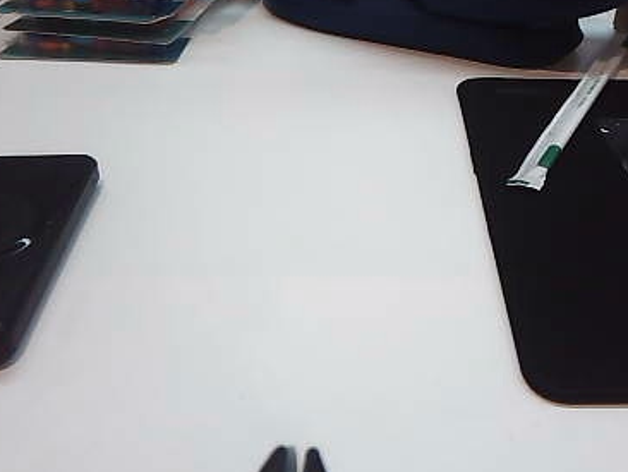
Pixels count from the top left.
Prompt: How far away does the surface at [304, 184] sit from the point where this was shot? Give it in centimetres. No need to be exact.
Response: Looks like 43 centimetres.

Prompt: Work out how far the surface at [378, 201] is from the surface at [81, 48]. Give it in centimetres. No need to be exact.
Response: I'd say 29 centimetres.

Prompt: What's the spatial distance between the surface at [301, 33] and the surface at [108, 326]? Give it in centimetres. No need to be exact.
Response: Somewhere around 34 centimetres.

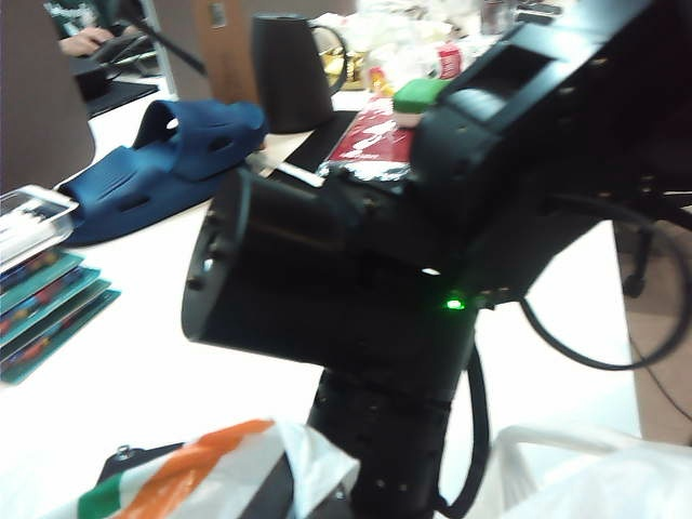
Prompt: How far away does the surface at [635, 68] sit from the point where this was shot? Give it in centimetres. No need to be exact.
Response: Looks like 14 centimetres.

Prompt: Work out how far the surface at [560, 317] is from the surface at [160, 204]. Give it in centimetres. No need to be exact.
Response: I'd say 46 centimetres.

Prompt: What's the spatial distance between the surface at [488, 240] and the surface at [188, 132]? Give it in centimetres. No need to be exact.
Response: Somewhere around 53 centimetres.

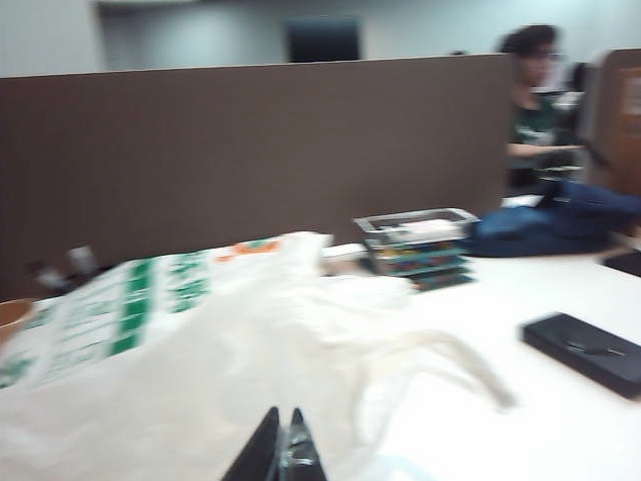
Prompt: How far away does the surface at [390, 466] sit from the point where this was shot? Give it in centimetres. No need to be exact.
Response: Looks like 35 centimetres.

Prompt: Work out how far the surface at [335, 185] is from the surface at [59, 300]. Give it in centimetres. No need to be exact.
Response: I'd say 52 centimetres.

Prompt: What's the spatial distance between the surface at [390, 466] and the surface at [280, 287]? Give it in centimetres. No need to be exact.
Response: Somewhere around 18 centimetres.

